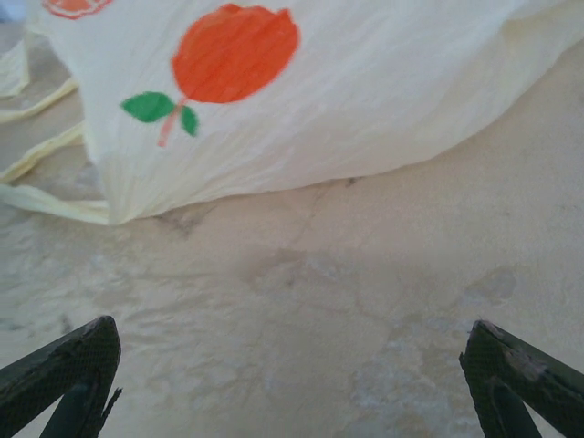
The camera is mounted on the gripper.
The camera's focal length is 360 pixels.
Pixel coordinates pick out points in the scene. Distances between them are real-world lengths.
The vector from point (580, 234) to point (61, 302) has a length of 25.6 centimetres.
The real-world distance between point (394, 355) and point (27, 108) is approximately 31.9 centimetres.
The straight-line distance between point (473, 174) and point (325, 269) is 9.9 centimetres.
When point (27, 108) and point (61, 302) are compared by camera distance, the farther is point (27, 108).
